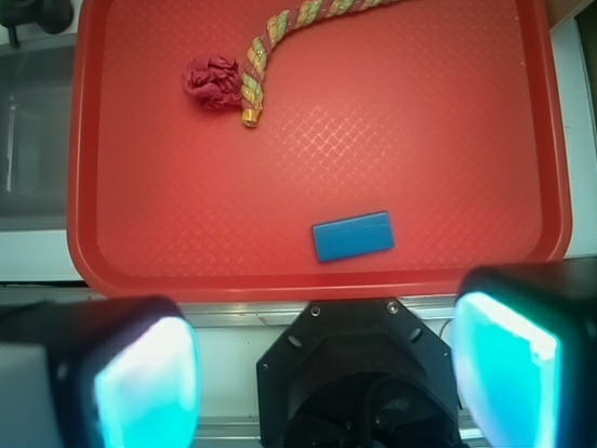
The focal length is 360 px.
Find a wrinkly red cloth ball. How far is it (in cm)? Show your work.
Location: (213, 81)
Endpoints: (183, 82), (240, 82)
Size in the image = 240 − 183 = 57 px
Physical size ≈ 4.6 cm
Distance = focal length × physical size / size in the image = 360 × 4.6 / 57 = 29.1 cm
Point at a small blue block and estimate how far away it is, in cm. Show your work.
Location: (354, 236)
Endpoints: (315, 245), (392, 229)
Size in the image = √((392 − 315)² + (245 − 229)²) = 79 px
Physical size ≈ 6.3 cm
Distance = focal length × physical size / size in the image = 360 × 6.3 / 79 = 28.7 cm
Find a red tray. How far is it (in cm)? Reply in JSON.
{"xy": [433, 145], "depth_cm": 29.9}
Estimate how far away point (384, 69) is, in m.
0.303
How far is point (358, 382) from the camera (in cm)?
20.1
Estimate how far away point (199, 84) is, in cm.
28.2
